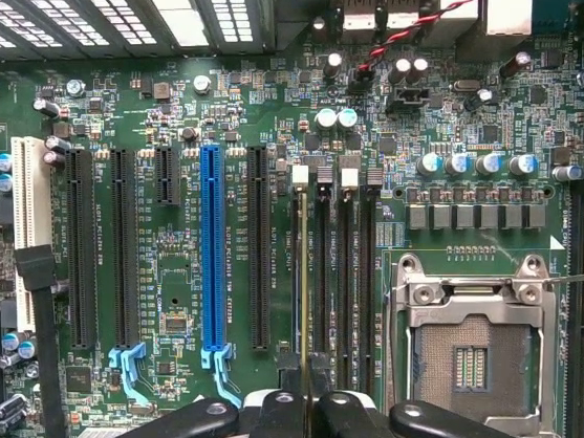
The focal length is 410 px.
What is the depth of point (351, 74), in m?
0.18
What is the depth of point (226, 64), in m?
0.19
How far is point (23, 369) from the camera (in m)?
0.20
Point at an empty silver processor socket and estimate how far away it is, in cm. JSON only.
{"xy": [469, 357], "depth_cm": 18.7}
